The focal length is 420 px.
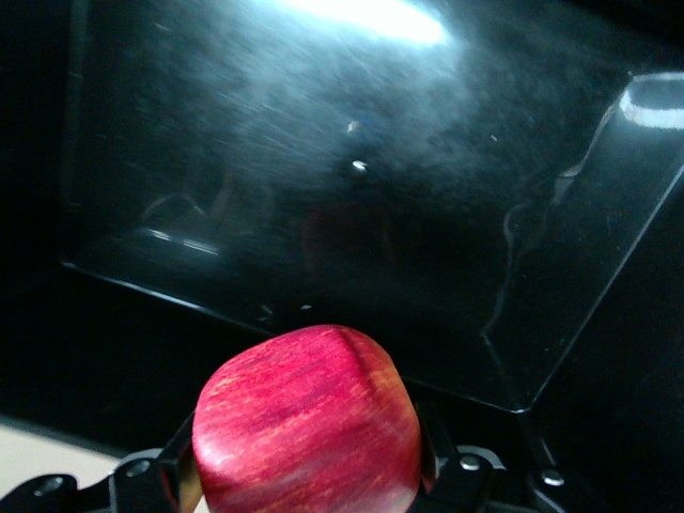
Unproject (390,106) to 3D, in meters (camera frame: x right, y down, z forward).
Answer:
(0.022, -0.074, 0.198)

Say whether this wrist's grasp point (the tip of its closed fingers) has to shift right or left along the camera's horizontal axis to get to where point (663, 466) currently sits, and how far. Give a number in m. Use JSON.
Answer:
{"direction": "right", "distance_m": 0.145}

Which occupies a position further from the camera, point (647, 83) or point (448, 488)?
point (647, 83)

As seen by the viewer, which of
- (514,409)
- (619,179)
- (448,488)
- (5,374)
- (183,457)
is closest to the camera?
(448,488)

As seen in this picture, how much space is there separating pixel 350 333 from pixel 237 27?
0.488 feet

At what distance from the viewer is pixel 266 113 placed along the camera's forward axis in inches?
7.98

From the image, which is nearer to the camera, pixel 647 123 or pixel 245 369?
pixel 245 369

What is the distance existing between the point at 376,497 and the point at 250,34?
19.4 cm

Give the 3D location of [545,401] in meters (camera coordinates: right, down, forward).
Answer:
(0.120, 0.084, 0.246)

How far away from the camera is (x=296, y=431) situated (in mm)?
119

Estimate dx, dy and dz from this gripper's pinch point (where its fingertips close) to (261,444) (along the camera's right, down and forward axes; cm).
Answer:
(-1.3, -1.0, -4.7)

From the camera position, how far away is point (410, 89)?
195 millimetres

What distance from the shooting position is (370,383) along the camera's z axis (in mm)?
131

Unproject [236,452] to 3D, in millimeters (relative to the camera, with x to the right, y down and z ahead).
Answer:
(-30, 54, 116)

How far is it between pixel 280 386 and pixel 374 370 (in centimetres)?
3.1

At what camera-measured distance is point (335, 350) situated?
14.0 centimetres

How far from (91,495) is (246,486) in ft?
0.13

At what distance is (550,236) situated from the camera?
0.708 ft

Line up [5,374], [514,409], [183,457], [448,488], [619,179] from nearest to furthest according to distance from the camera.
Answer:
[448,488], [183,457], [5,374], [619,179], [514,409]

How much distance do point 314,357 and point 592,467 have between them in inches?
6.59

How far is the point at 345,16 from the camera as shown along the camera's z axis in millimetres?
185

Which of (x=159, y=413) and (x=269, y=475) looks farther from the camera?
(x=159, y=413)

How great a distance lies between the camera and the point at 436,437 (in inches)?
4.99

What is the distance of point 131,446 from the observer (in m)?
0.17

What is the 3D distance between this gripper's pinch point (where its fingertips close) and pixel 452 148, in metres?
0.14

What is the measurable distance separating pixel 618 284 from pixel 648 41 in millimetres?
116

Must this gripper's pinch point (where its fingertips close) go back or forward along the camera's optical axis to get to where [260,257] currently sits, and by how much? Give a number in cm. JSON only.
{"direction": "forward", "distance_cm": 6.6}
